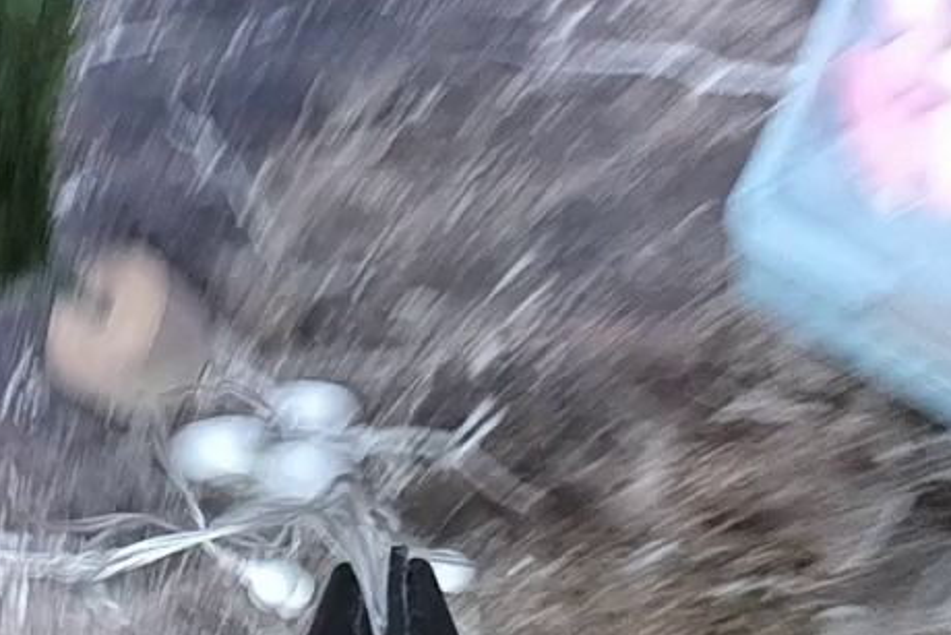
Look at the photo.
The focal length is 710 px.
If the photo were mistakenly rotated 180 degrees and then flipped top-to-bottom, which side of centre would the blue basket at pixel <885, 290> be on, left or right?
Left

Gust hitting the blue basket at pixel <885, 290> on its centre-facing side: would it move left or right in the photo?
Right

